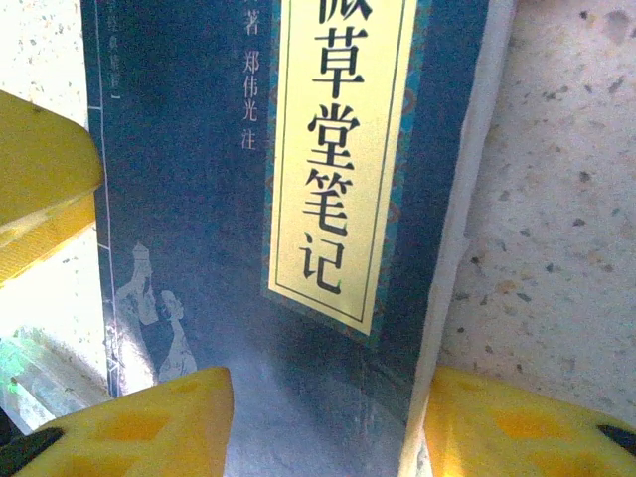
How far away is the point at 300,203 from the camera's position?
0.299 feet

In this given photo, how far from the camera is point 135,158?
0.123 metres

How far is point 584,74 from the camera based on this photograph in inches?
2.68

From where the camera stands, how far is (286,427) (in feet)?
0.355

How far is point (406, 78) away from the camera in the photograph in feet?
0.233

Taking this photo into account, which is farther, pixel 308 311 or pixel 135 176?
pixel 135 176

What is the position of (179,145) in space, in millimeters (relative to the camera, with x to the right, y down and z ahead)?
(-40, -28, 111)

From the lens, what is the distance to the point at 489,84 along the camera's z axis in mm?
67

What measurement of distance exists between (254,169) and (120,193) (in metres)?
0.063

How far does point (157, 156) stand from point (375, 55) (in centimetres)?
7.5

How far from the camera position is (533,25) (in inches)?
2.77

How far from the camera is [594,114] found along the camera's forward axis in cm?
6.9

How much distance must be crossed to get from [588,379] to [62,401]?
0.204 meters

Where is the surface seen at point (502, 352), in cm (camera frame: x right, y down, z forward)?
(4.1, 2.4, 8.6)

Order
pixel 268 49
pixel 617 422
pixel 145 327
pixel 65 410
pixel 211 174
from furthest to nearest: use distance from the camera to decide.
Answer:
pixel 65 410
pixel 145 327
pixel 211 174
pixel 268 49
pixel 617 422

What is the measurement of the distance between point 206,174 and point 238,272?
0.094 feet

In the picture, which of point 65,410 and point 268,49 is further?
point 65,410
